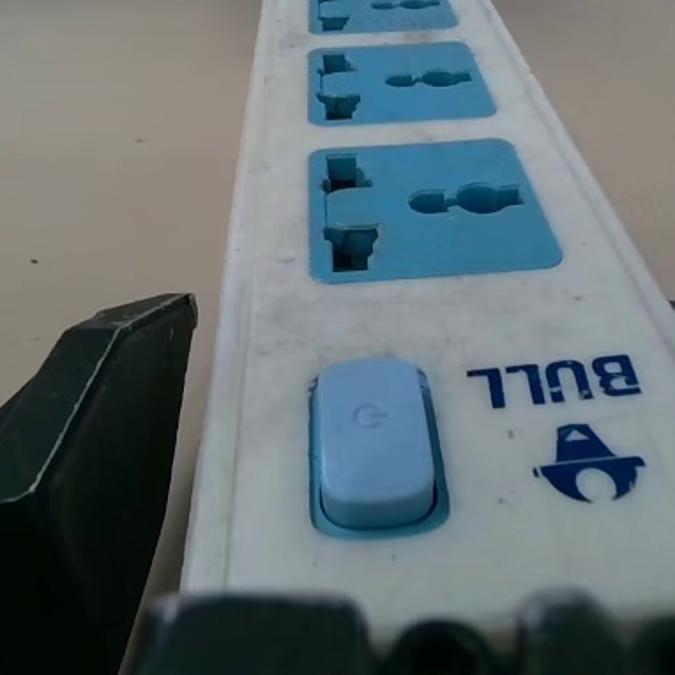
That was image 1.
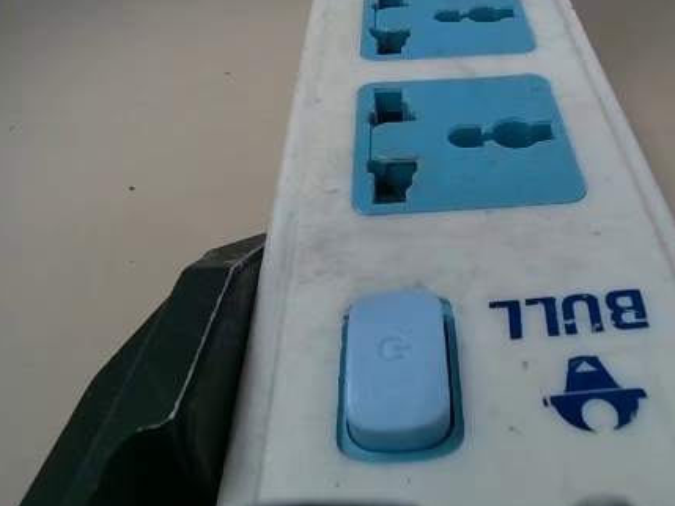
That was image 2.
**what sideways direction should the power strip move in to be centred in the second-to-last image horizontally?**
left

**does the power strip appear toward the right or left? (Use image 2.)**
right

